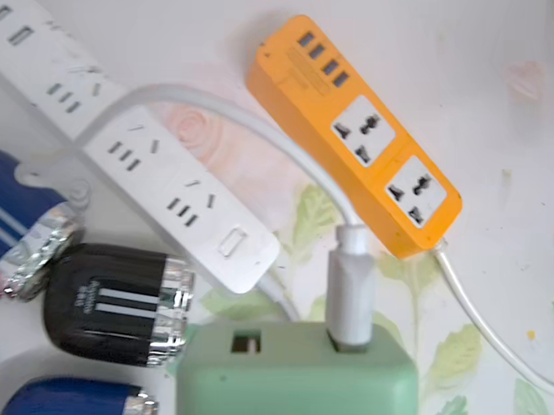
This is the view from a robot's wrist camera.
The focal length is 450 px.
How far away does the spot at 43,315 sit from the point where this was shot? Answer: The camera is 220 millimetres from the spot at 43,315.
Can you tell how far the spot at 321,67 is from the camera? Answer: Approximately 293 millimetres.
Hey, which is nearer the camera, the spot at 134,12 or the spot at 80,281? Answer: the spot at 80,281
I want to know how far the spot at 514,112 is from the camera. Answer: It's roughly 366 millimetres from the lens.
distance from camera to the spot at 27,226? Answer: It's roughly 221 millimetres from the lens.
Estimate the distance from the camera to the spot at 31,223. Answer: I'd estimate 221 millimetres.
